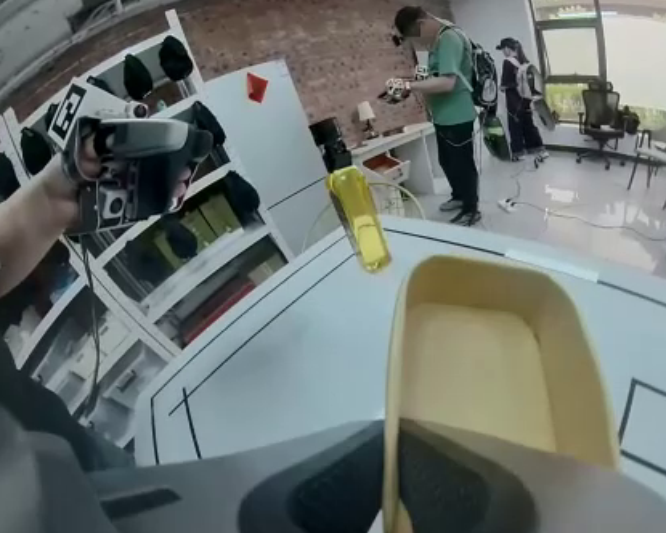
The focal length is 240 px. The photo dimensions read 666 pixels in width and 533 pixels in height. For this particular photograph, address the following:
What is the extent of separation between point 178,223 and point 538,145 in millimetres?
4064

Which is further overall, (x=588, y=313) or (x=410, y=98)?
(x=410, y=98)

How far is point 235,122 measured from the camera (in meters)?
1.387

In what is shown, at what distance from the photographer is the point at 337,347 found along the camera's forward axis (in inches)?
10.52

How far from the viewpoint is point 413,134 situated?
2.146 metres

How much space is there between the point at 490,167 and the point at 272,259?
284.9 centimetres

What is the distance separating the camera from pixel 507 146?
55.43 inches

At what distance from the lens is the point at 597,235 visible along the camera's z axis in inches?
42.51

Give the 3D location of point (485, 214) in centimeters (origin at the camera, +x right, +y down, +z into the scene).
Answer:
(127.5, -49.3, 181.4)

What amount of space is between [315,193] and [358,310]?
5.252 feet

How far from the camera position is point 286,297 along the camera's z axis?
401mm

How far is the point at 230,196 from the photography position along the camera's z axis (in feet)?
5.511

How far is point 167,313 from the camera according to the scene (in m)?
1.941

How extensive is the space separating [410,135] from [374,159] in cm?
45.6

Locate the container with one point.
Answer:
(499, 362)

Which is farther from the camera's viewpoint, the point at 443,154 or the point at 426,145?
the point at 426,145

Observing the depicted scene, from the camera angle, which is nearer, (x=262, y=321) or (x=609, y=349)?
(x=609, y=349)

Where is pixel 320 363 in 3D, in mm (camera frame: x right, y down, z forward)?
(-17, 107, 259)
